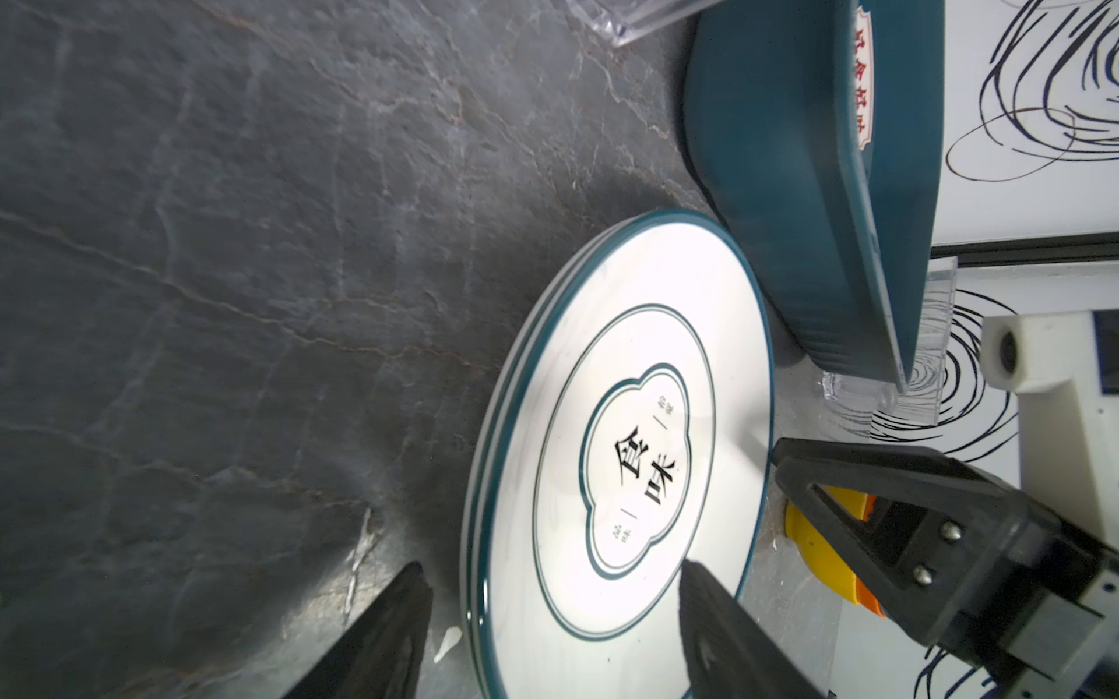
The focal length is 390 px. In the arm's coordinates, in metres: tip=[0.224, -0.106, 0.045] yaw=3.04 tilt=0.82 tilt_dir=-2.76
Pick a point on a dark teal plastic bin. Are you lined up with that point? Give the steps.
Dark teal plastic bin: at (825, 209)
Going straight down, the gripper lands at: (502, 544)
Error right in the image ≈ 0.144 m
Error up in the image ≈ 0.100 m
Image right, in the arm's axes = (cos(yaw), sin(yaw)) = (cos(3.04), sin(3.04)) = (-0.995, 0.101)
Image up, in the arm's axes = (-sin(yaw), cos(yaw)) = (-0.101, -0.995)
Move = error right × image right + error up × image up = 0.144 × (-0.995, 0.101) + 0.100 × (-0.101, -0.995) = (-0.153, -0.085) m
Goal = tip + move = (0.224, -0.106) + (-0.153, -0.085) = (0.071, -0.191) m
Distance to move = √((-0.153)² + (-0.085)²) = 0.175 m
Lined up (within 0.02 m)? 0.175 ≥ 0.02, so no
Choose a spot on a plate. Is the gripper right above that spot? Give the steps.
Plate: at (623, 452)
Going straight down, the gripper lands at: (502, 544)
Error right in the image ≈ 0.067 m
Error up in the image ≈ 0.006 m
Image right, in the arm's axes = (cos(yaw), sin(yaw)) = (cos(3.04), sin(3.04)) = (-0.995, 0.101)
Image up, in the arm's axes = (-sin(yaw), cos(yaw)) = (-0.101, -0.995)
Move = error right × image right + error up × image up = 0.067 × (-0.995, 0.101) + 0.006 × (-0.101, -0.995) = (-0.067, 0.001) m
Goal = tip + move = (0.224, -0.106) + (-0.067, 0.001) = (0.157, -0.105) m
Distance to move = √((-0.067)² + 0.001²) = 0.067 m
Lined up (within 0.02 m)? 0.067 ≥ 0.02, so no
